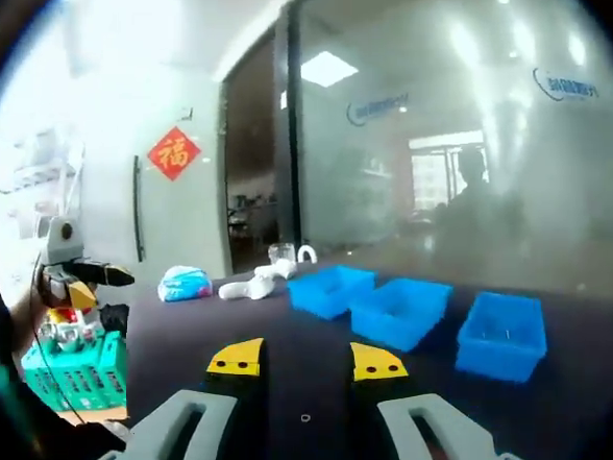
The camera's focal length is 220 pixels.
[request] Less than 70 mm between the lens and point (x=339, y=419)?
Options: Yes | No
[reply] No
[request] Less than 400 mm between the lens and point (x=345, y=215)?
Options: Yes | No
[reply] No
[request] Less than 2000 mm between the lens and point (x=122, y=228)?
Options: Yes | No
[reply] Yes
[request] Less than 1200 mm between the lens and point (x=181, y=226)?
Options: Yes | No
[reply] No
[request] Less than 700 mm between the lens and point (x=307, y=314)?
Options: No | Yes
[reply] Yes
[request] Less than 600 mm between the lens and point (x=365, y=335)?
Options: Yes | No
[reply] Yes
